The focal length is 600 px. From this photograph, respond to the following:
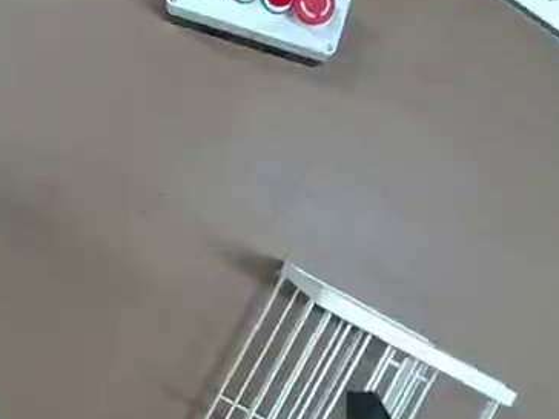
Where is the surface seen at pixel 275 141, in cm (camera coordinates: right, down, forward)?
(-0.5, -7.2, 63.2)

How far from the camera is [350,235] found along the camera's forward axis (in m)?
0.650

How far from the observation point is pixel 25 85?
58.3cm

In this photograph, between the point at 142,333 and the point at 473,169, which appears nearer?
the point at 142,333

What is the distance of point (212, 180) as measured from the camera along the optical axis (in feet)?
2.039

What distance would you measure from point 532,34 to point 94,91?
478 mm

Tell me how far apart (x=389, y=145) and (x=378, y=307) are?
0.575 ft

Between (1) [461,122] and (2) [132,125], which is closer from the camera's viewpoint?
(2) [132,125]

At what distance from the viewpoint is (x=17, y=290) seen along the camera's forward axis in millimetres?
589

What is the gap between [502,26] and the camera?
672mm

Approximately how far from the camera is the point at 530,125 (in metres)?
0.681

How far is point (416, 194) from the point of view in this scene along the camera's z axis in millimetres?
661

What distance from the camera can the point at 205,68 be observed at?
616 millimetres

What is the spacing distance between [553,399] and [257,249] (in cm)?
36.9

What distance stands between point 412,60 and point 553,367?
0.371 m

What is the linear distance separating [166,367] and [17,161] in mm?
265

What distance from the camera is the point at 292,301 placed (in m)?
0.638

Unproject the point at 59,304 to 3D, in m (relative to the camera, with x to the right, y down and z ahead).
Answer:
(-0.229, 0.099, 0.598)

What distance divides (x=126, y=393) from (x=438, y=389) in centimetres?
33.6

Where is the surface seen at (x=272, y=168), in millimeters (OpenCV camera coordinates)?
(-9, -44, 632)

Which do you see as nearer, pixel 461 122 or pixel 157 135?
pixel 157 135
